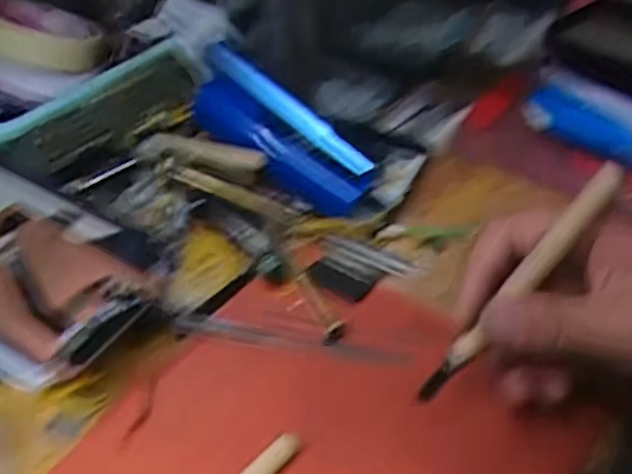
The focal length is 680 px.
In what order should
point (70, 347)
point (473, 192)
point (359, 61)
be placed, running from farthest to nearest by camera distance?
point (359, 61), point (473, 192), point (70, 347)

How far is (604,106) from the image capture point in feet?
1.490

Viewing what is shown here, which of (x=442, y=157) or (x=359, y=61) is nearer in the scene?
(x=442, y=157)

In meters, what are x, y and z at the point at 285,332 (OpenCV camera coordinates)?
(-0.017, 0.053, 0.374)

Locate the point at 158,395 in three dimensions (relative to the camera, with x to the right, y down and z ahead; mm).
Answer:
(-82, 82, 350)

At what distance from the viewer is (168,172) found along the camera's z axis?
1.407ft

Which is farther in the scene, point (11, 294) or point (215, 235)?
point (215, 235)

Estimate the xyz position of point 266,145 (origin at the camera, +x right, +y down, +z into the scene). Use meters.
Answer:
(-0.030, -0.056, 0.413)

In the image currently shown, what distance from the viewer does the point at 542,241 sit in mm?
289

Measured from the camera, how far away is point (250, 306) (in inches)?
14.99

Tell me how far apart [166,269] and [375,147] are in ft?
0.532

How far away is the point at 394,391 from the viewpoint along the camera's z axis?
13.76 inches

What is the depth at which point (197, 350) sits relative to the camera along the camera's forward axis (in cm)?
36.2

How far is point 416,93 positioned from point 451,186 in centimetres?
20.2

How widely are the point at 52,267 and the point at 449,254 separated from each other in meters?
0.233

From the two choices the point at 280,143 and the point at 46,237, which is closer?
the point at 46,237

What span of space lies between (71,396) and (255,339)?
3.94 inches

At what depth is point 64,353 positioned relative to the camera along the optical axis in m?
0.316

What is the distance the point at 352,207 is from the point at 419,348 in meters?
0.101

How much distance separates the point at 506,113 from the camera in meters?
0.539

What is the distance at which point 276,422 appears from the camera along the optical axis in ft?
1.117

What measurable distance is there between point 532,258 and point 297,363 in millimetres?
135

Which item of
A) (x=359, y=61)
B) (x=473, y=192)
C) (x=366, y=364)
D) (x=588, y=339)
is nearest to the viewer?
(x=588, y=339)
